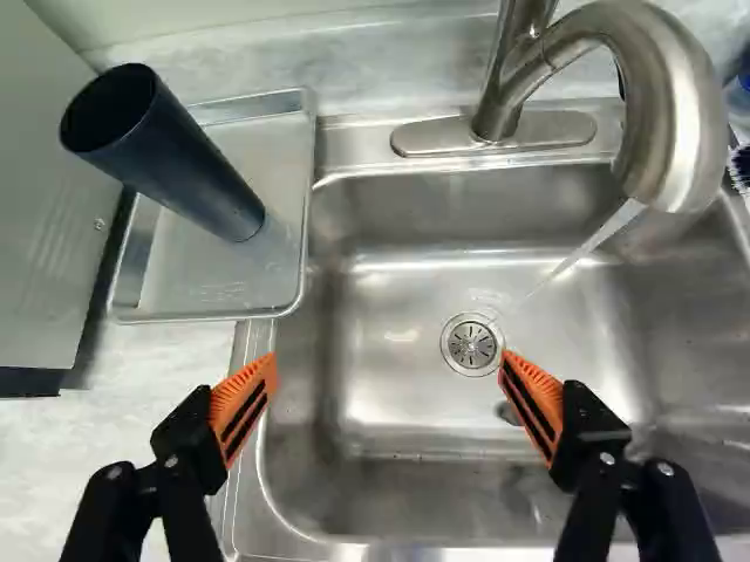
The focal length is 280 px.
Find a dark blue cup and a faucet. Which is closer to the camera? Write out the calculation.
Dark blue cup: at (176, 159), depth ≈ 22.8 cm
Faucet: at (672, 107), depth ≈ 12.7 cm
Depths: 12.7 < 22.8
Closer: faucet
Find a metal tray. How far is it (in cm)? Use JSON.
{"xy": [222, 301], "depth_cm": 33.0}
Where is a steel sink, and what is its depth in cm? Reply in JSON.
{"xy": [388, 440], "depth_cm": 44.9}
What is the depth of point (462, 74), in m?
0.37
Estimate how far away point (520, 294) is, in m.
0.51
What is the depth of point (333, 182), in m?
0.38
